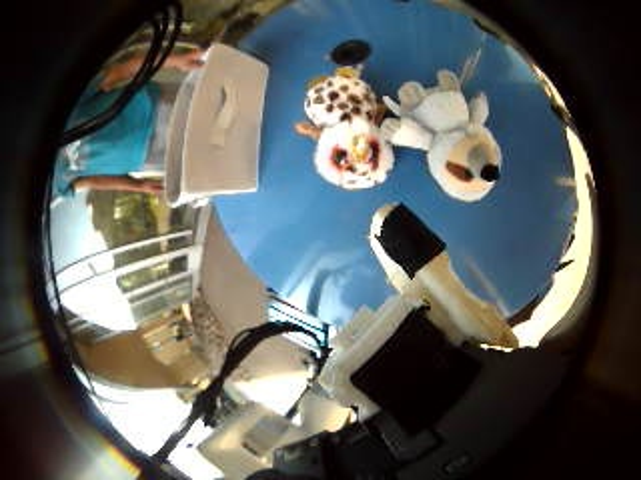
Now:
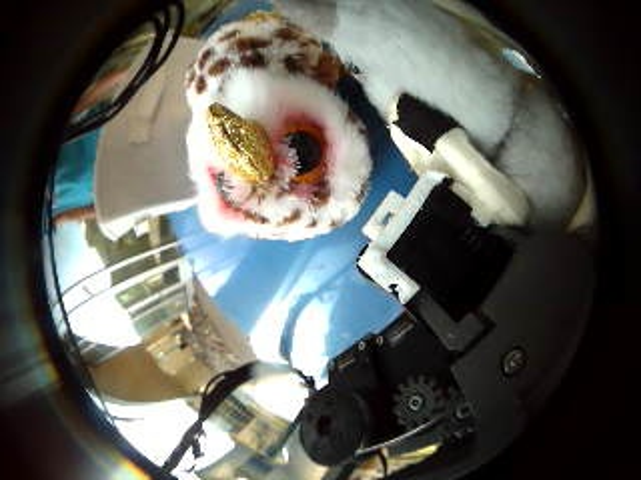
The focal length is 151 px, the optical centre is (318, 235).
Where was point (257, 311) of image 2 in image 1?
[299, 263]
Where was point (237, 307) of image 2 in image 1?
[277, 265]
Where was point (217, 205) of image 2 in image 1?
[328, 165]
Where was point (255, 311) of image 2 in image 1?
[297, 263]
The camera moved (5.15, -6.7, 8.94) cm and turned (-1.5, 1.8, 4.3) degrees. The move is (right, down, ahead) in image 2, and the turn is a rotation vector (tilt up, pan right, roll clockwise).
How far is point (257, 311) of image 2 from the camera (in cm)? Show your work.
Same point in image 1: (299, 263)
Lens distortion: too large to triangulate
Depth by eye: about 21.1 cm
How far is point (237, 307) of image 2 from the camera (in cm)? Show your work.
Same point in image 1: (277, 265)
Lens distortion: too large to triangulate
Depth by eye: about 24.4 cm
